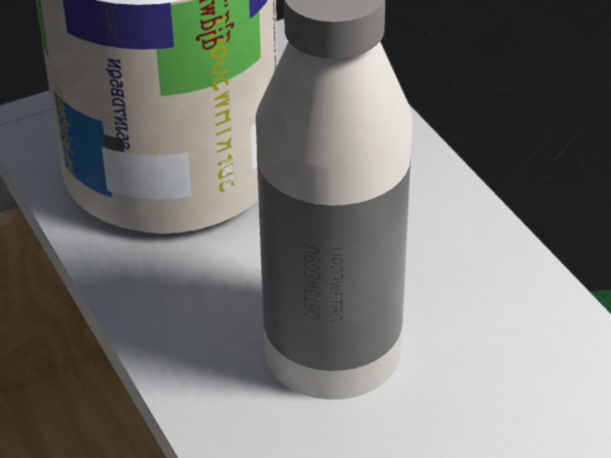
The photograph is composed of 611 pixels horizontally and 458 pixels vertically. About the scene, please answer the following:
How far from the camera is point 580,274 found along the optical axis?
1.007 m

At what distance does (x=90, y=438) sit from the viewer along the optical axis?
2.281 feet

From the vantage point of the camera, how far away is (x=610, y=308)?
925 millimetres

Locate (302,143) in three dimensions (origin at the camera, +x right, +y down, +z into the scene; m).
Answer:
(-0.001, -0.026, 0.452)

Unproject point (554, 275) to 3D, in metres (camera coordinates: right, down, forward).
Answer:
(0.095, 0.018, 0.569)

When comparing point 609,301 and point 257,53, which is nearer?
point 257,53

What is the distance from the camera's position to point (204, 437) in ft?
1.677

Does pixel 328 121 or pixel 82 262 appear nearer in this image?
pixel 328 121

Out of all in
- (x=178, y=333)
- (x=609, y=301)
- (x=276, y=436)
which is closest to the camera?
(x=276, y=436)

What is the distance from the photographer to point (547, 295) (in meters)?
0.561

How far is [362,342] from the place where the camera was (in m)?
0.506

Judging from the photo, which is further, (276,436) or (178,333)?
(178,333)

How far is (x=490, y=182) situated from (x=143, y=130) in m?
0.567

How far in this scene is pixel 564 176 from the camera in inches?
42.63

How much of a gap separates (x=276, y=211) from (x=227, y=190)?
103 millimetres

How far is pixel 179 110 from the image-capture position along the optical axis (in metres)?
0.541

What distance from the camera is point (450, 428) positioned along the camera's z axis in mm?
513

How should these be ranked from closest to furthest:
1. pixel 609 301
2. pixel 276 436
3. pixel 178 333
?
pixel 276 436 < pixel 178 333 < pixel 609 301

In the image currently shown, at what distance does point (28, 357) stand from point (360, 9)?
1.107 ft

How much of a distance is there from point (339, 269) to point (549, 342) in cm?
10.3

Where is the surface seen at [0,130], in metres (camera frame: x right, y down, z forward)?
(-0.130, -0.042, 0.638)

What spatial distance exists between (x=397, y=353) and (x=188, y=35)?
134mm

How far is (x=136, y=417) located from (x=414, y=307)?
0.656ft
